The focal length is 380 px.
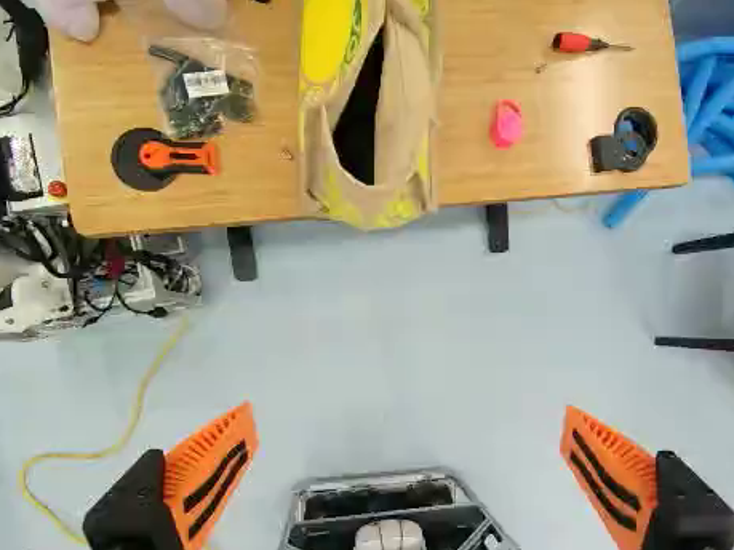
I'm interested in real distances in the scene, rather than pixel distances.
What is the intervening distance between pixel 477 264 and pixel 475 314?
0.571ft

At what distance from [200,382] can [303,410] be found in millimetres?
323

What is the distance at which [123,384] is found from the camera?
1.201 m

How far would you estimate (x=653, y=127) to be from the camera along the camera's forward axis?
692 mm

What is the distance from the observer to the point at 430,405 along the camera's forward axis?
1260mm

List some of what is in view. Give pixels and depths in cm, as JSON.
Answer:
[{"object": "bag", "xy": [333, 29], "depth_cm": 52.1}, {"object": "wood-topped desk", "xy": [258, 191], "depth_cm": 62.9}]

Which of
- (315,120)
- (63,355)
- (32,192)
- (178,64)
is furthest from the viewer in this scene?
(63,355)

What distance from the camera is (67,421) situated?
3.859 ft

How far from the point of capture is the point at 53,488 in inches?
46.77

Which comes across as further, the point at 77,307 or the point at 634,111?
the point at 77,307

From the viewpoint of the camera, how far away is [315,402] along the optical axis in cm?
123.5

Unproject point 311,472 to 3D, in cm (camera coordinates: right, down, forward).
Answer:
(-18.3, 64.7, 120.3)

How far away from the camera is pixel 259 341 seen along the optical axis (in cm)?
124.9

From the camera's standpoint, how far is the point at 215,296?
125.9 centimetres

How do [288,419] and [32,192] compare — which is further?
[288,419]

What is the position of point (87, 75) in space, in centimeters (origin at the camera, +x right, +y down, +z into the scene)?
(-39.5, -27.9, 63.2)

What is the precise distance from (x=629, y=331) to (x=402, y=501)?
1.048 m

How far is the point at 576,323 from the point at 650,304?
0.324m
